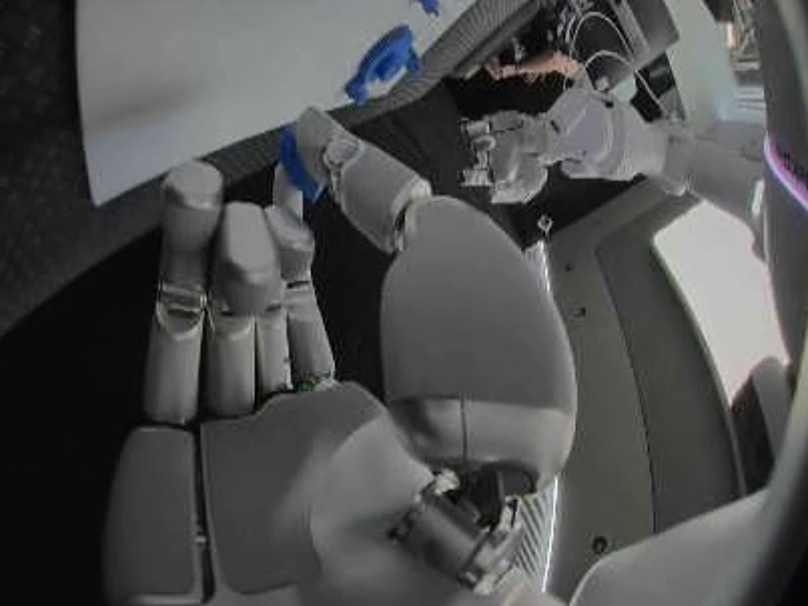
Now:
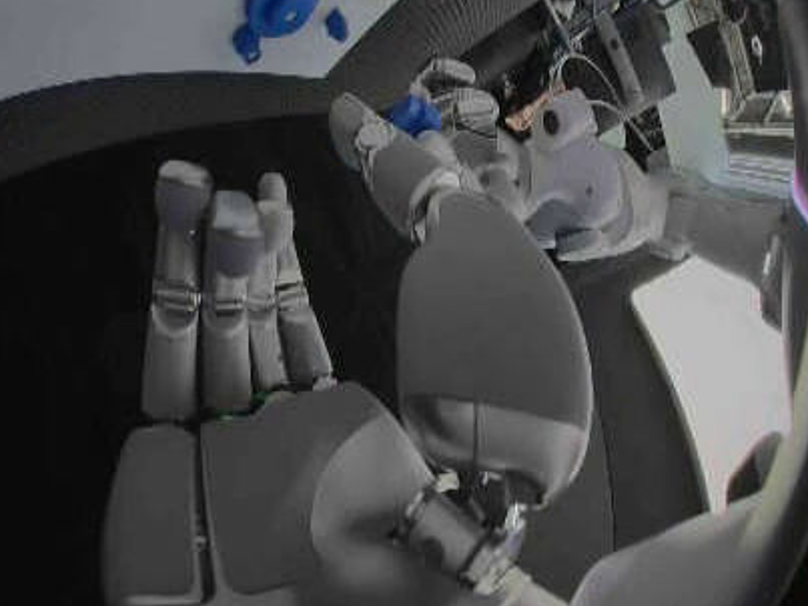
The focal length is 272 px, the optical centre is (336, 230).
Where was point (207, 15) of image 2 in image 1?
[335, 76]
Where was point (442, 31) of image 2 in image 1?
[473, 33]
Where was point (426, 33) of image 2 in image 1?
[460, 38]
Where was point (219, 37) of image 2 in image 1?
[336, 88]
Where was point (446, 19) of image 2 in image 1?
[477, 24]
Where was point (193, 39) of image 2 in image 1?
[320, 94]
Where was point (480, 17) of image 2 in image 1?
[502, 12]
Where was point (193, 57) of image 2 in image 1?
[315, 106]
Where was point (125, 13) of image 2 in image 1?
[288, 87]
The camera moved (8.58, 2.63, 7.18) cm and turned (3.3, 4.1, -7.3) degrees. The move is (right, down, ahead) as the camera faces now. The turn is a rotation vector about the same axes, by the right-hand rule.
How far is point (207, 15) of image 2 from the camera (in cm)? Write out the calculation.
In image 1: (335, 76)
Lens distortion: too large to triangulate
Depth ~ 15.3 cm
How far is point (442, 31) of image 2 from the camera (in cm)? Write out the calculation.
In image 1: (473, 33)
Lens distortion: too large to triangulate
Depth ~ 39.6 cm
